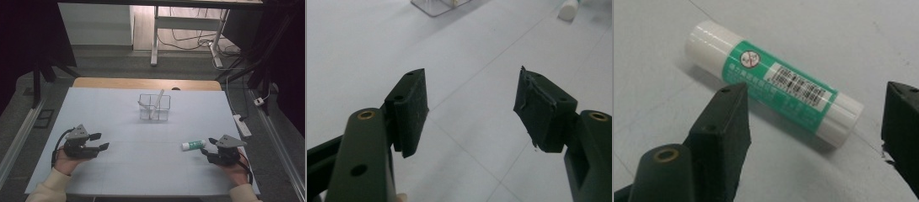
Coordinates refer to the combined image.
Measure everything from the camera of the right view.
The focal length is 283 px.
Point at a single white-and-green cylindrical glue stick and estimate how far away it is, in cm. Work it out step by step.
Location: (772, 83)
Edge pixels: (688, 37), (852, 128)
Size in the image = √((852 - 688)² + (128 - 37)²) = 188 px
Physical size ≈ 9.7 cm
Distance = focal length × physical size / size in the image = 283 × 9.7 / 188 = 14.6 cm
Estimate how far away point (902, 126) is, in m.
0.086
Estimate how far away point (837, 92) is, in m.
0.139
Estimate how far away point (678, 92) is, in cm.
15.5
